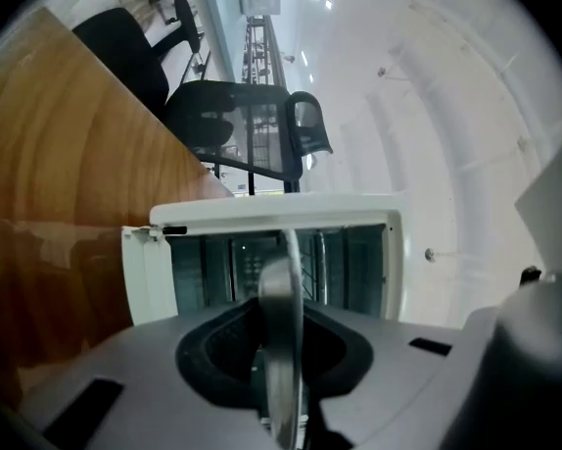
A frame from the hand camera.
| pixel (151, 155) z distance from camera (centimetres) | 13.2 |
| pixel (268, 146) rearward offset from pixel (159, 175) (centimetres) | 36.1 |
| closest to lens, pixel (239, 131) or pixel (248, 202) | pixel (248, 202) |
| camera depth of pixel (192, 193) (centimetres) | 24.9 |
